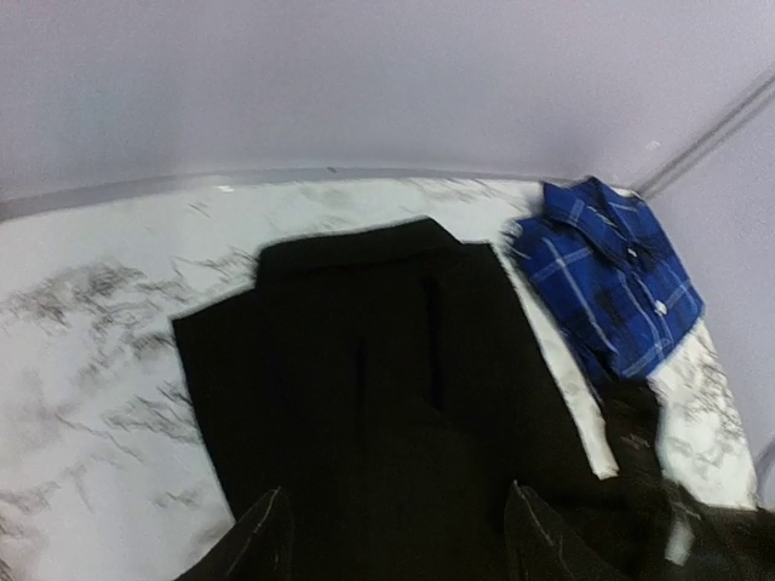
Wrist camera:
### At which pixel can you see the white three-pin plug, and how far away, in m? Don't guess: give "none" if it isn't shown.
none

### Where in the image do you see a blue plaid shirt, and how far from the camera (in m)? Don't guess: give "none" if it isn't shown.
(606, 272), 0.373 m

